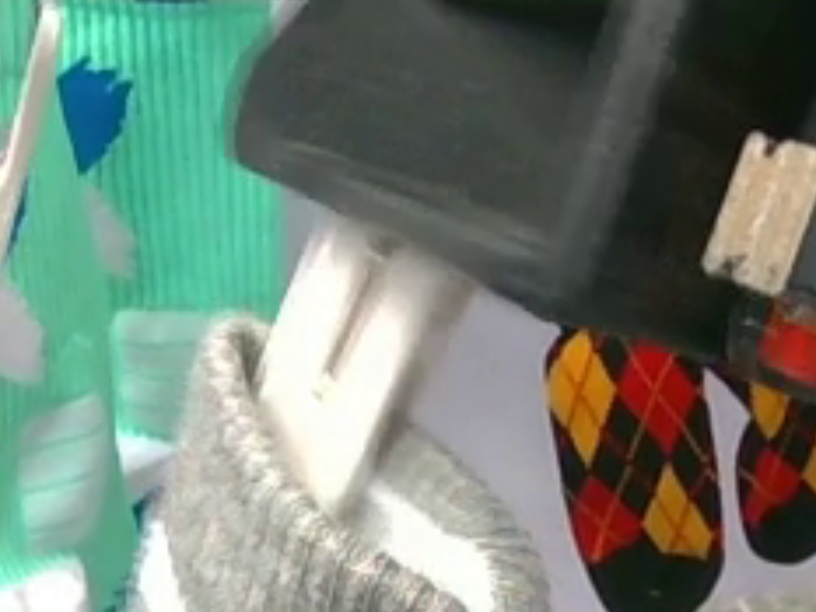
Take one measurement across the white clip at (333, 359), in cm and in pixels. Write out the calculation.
Physical size ≈ 1.7 cm
Edges: (276, 328), (407, 400)
Size in pixels = sqrt((407 - 276)^2 + (400 - 328)^2) = 149 px
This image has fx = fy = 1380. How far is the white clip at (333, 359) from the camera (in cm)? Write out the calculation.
Distance from the camera = focal length * physical size / size in pixels = 1380 * 1.7 / 149 = 15.7 cm
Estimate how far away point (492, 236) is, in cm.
10.9
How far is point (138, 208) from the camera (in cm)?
48.0
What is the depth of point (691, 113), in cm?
9.3
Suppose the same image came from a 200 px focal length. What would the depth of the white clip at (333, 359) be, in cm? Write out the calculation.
Distance from the camera = focal length * physical size / size in pixels = 200 * 1.7 / 149 = 2.3 cm
